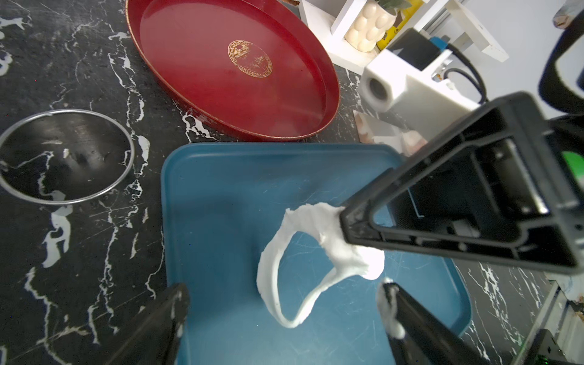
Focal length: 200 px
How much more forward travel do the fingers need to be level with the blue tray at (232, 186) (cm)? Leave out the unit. 12.8
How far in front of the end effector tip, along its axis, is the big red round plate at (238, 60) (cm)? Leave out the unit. 28.0
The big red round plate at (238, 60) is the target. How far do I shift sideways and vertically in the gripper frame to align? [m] left by 0.070, then up by 0.097
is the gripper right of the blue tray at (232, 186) Yes.
